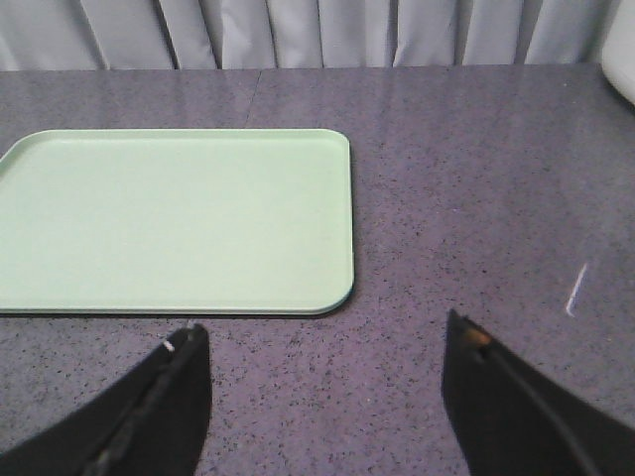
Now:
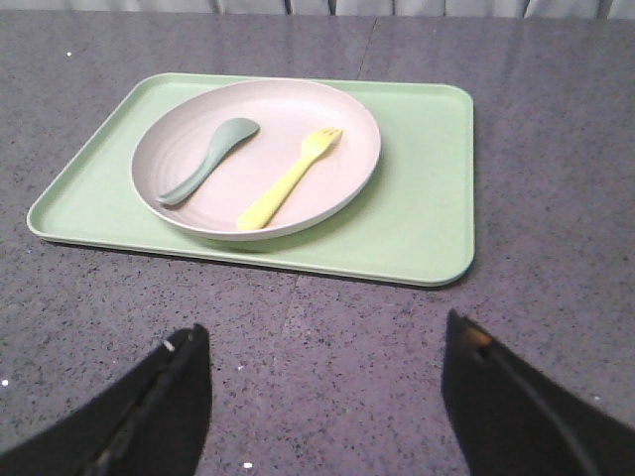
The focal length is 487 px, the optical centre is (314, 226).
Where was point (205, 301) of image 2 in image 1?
[90, 357]
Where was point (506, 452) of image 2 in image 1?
on the gripper
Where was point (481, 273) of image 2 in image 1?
[362, 297]
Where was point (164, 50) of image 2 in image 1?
[47, 107]
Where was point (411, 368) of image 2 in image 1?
[300, 394]
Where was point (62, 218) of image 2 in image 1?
out of view
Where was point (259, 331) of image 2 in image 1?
hidden
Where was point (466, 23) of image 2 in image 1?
[342, 73]
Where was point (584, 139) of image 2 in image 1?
[446, 170]
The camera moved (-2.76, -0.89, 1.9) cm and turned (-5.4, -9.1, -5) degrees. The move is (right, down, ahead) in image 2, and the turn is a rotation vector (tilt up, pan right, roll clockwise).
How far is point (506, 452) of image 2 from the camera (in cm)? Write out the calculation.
Same point in image 1: it moves with the camera, so can't triangulate
Depth by eye ≈ 8.3 cm
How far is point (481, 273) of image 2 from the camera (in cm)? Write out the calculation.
Same point in image 1: (362, 297)
Lens distortion: small
Corrected for the turn = (362, 297) rotated by (5.4, 9.1, 5) degrees = (437, 259)
Parallax in x = 437 − 481 = -44 px
Pixels from centre = 437 − 314 = 123 px
Depth = (focal length × move right − pixels from centre × move ahead) ÷ parallax = (487 × (-2.76) − 123 × 1.9) ÷ (-44) = (-1344.12 − 233.7) ÷ (-44) = -1577.82 ÷ (-44) = 35.9 cm
